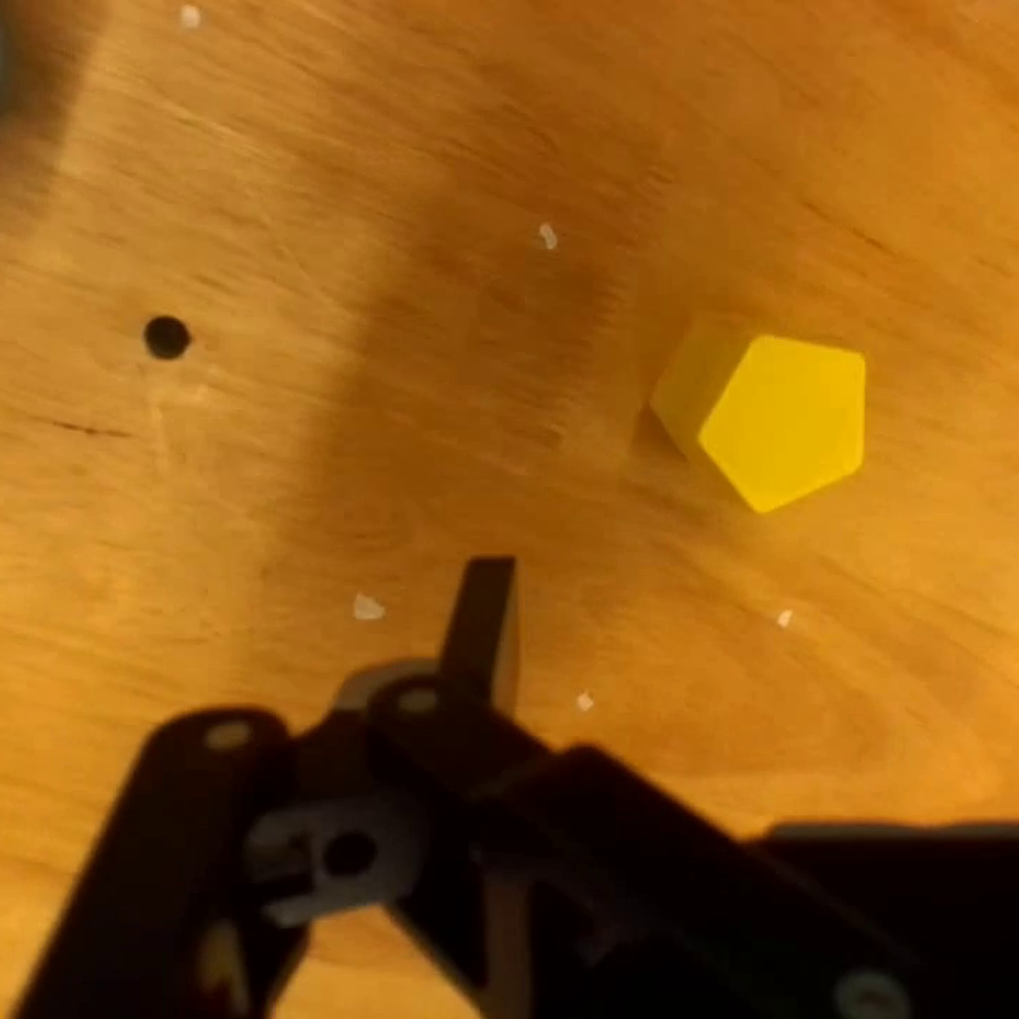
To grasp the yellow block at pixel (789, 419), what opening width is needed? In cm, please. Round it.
Somewhere near 4 centimetres.
